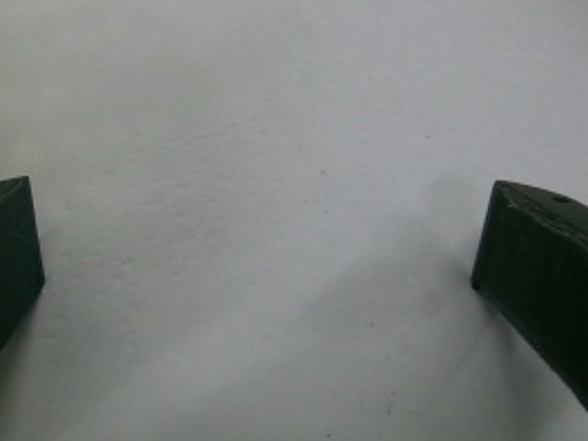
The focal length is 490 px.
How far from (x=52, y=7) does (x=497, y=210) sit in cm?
11.6

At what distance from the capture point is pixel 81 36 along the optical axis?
0.116 metres

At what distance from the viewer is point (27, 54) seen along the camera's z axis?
0.366ft

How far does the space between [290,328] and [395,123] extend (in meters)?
0.056

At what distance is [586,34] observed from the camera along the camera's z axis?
0.464 ft

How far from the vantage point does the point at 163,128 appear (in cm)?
10.9

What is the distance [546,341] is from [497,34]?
0.090 metres

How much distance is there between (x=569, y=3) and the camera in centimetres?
14.6

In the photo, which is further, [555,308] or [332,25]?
[332,25]

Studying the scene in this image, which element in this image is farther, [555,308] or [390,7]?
[390,7]

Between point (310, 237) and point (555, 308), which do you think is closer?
point (555, 308)

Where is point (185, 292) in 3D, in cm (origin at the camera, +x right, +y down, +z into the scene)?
(-2.2, 1.4, 9.4)

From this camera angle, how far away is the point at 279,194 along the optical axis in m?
0.106

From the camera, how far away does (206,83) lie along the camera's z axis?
4.56 inches

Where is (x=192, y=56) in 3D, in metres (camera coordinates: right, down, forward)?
(-0.026, -0.041, 0.119)

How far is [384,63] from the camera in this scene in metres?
0.126

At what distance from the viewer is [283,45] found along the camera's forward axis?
12.4 centimetres

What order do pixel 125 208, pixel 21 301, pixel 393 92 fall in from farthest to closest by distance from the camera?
pixel 393 92
pixel 125 208
pixel 21 301

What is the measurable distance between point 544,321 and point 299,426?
0.043m

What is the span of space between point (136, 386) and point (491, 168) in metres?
0.090

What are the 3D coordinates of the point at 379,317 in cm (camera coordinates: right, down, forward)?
(1.6, 1.9, 9.8)

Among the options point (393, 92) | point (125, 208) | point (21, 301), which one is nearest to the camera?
point (21, 301)

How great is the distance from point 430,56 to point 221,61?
0.054 metres
